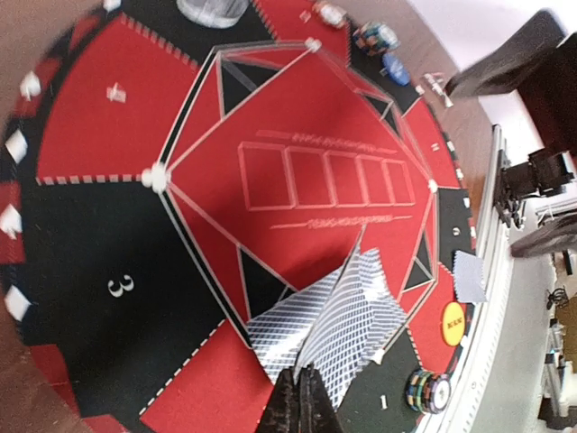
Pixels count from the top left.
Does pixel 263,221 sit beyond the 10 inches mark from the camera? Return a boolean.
False
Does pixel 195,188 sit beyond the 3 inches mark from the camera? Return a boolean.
True
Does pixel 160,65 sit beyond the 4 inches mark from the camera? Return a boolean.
True
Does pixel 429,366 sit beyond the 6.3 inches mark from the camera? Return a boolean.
True
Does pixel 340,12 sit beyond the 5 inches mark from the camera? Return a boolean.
True
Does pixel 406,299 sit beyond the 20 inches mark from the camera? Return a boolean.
False
